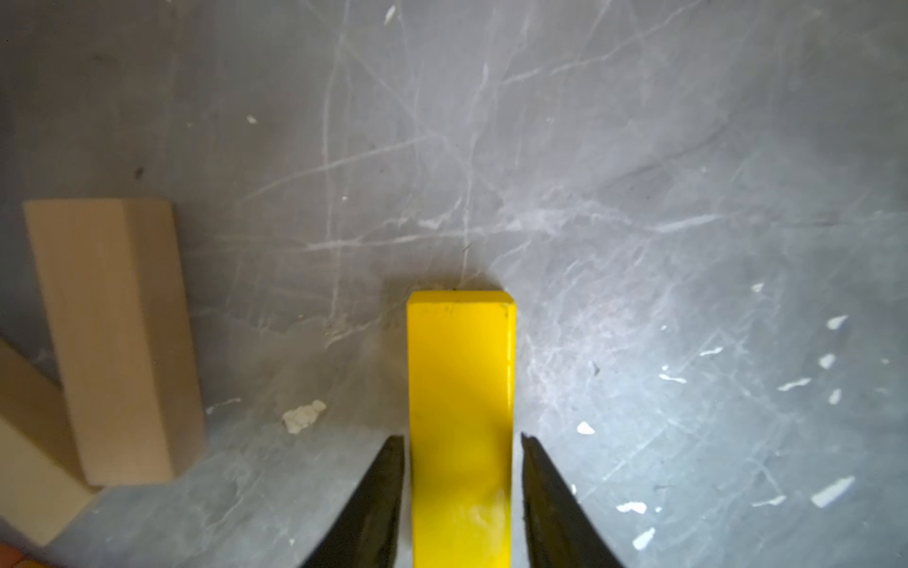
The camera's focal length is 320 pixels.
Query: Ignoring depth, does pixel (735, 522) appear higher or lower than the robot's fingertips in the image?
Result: Lower.
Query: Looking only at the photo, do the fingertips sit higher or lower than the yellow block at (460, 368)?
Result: Lower.
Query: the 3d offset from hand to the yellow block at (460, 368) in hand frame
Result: 0.1 cm right, 2.8 cm up and 0.4 cm forward.
